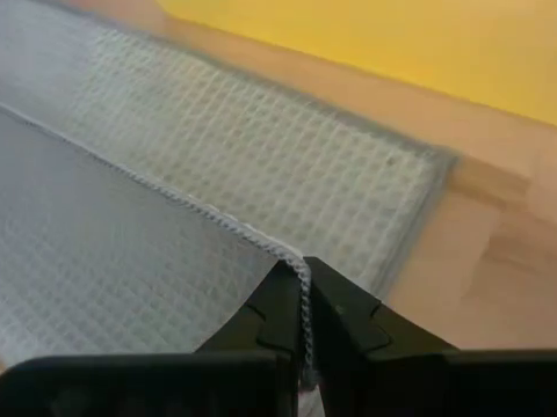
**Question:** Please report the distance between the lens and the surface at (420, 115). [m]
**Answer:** 0.169 meters

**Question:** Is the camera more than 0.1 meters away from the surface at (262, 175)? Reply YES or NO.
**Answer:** YES

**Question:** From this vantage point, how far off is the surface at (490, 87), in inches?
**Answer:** 6.5 inches

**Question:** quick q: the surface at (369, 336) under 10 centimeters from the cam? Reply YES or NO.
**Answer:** YES

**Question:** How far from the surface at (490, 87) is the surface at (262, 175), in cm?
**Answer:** 10.8 centimeters

